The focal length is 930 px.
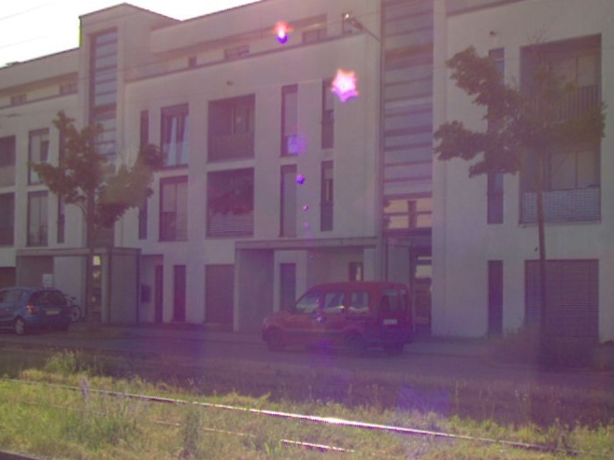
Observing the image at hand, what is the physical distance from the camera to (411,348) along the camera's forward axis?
79.8 feet

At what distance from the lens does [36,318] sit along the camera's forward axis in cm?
3005

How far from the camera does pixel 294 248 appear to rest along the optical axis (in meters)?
28.6

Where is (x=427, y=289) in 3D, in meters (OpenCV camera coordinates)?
(3.83, 1.84, 29.53)

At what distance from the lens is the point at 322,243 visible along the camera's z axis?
91.6 ft

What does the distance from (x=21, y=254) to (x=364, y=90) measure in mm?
16138

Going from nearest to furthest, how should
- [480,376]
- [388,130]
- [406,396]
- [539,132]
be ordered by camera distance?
[406,396], [480,376], [539,132], [388,130]

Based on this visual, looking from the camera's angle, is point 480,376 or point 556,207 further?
point 556,207

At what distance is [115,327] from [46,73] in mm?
16352

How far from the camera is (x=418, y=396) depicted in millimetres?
13010

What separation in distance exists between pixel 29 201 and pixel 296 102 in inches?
650

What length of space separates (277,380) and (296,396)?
2.47m

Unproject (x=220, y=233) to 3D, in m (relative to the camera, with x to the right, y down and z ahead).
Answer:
(-3.29, 0.13, 35.40)

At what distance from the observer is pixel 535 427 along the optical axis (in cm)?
970

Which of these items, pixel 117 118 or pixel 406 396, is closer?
pixel 406 396

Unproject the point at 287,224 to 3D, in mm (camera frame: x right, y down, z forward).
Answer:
(-692, -199, 33346)

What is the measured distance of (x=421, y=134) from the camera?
2999 centimetres

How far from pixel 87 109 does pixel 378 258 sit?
19509 millimetres

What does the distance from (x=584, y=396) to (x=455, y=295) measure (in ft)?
51.0

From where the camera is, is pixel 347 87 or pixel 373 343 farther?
pixel 347 87

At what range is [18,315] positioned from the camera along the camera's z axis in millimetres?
30102

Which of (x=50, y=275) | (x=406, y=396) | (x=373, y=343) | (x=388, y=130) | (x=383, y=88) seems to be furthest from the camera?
(x=50, y=275)

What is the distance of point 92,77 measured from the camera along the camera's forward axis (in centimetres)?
4144
